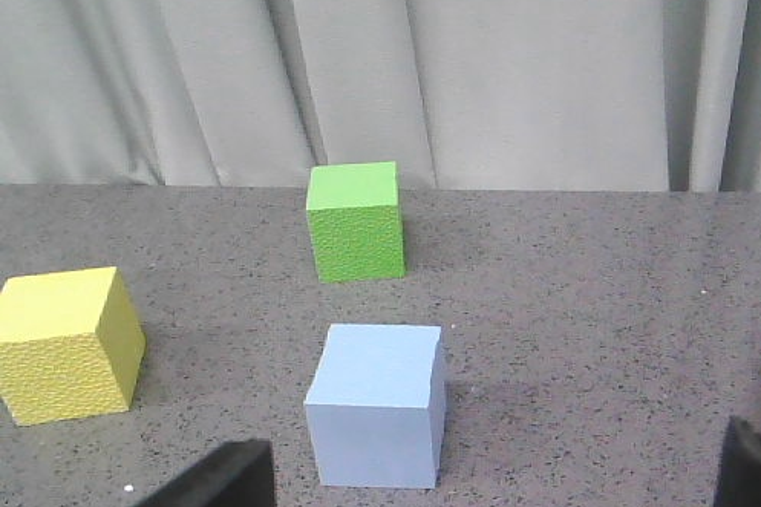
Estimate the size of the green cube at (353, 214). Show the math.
Real size ≈ 8.3 cm
Edges: (349, 165), (359, 279)
Size in pixels = √((359 - 349)² + (279 - 165)²) = 114 px
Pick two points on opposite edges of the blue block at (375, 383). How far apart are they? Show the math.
Real size ≈ 8.3 cm
Edges: (375, 325), (375, 486)
Size in pixels = 486 - 325 = 161 px
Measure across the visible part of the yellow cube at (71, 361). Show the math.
Real size ≈ 8.3 cm
Edges: (62, 273), (78, 416)
Size in pixels = √((78 - 62)² + (416 - 273)²) = 144 px
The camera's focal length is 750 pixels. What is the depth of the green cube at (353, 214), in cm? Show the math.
Depth = focal length · real size / size in pixels = 750 · 8.3 / 114 = 54.6 cm
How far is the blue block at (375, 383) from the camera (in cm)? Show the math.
Depth = focal length · real size / size in pixels = 750 · 8.3 / 161 = 38.7 cm
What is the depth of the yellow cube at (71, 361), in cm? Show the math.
Depth = focal length · real size / size in pixels = 750 · 8.3 / 144 = 43.2 cm
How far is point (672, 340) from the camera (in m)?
0.480
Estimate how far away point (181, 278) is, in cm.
54.3
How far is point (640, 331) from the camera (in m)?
0.488
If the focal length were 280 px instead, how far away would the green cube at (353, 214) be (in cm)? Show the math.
Depth = focal length · real size / size in pixels = 280 · 8.3 / 114 = 20.4 cm
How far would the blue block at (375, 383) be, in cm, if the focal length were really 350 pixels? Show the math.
Depth = focal length · real size / size in pixels = 350 · 8.3 / 161 = 18.0 cm
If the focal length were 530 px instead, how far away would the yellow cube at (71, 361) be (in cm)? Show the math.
Depth = focal length · real size / size in pixels = 530 · 8.3 / 144 = 30.5 cm
